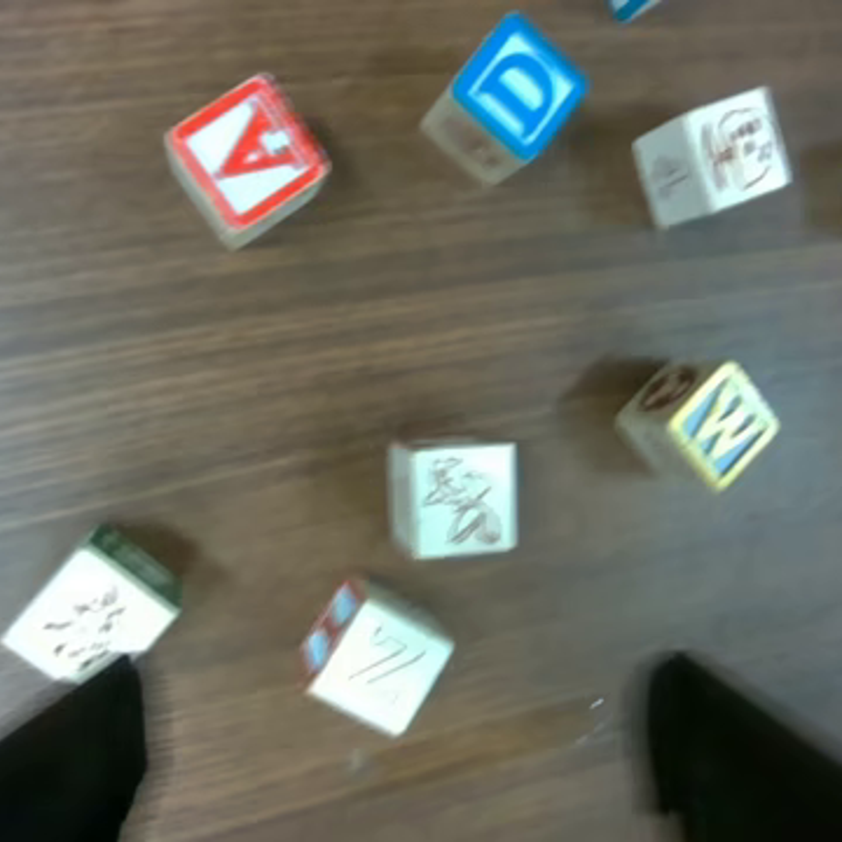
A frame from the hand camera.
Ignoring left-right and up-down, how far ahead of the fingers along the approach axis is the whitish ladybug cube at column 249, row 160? Around 132 millimeters forward.
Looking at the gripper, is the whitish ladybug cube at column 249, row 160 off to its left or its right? Left, as far as I can tell.
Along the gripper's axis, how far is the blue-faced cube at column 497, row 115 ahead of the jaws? It's 149 millimeters.
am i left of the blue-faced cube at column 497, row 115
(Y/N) Y
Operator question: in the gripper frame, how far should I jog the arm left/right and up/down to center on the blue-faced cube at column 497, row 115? It's 24 millimeters right and 57 millimeters up.
